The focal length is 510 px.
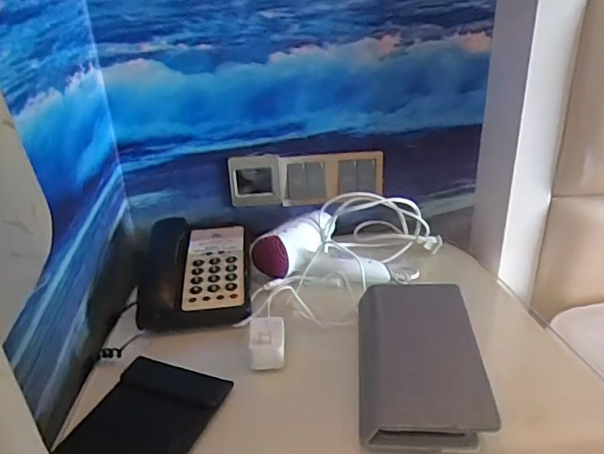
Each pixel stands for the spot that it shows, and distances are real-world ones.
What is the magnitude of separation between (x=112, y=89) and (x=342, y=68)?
13.81 inches

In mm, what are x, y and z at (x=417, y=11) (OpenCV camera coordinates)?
(172, -320, 765)

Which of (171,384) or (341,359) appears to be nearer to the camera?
(171,384)

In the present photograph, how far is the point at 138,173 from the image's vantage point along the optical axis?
33.42 inches

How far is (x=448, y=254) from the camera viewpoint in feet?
2.739

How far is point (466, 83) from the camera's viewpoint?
0.817m

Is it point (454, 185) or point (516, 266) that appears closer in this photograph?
point (516, 266)

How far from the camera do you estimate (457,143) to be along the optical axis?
88.2 centimetres

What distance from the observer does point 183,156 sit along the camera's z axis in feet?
2.754

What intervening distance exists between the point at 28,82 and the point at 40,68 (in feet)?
0.113

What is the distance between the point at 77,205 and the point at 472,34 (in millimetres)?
626

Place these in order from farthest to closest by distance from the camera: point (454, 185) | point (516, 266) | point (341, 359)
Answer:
point (454, 185) → point (516, 266) → point (341, 359)

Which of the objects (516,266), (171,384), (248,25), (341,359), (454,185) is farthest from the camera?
(454,185)

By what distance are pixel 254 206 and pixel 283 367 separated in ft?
1.154

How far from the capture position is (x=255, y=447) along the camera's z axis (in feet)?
1.786

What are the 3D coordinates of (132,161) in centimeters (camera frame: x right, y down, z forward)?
(-27.5, -10.7, 83.3)

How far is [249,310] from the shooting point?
0.697m

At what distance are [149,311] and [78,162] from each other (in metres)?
0.218

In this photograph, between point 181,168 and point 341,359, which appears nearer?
point 341,359

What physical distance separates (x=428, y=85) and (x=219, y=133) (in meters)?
0.341

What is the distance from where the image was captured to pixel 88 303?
0.691 metres

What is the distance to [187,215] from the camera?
35.61 inches

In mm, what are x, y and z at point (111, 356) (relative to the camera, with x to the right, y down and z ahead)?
(-239, 161, 644)
